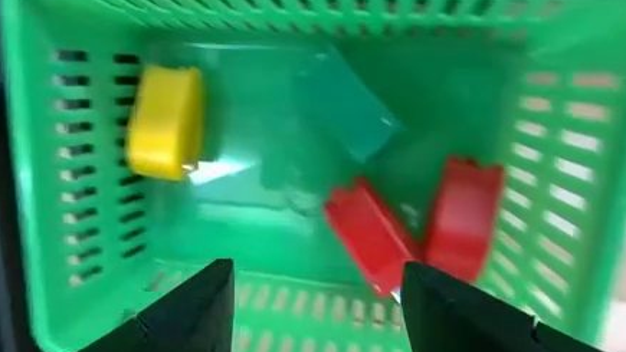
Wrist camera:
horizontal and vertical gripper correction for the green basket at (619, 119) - 6.2 centimeters right / 4.0 centimeters up
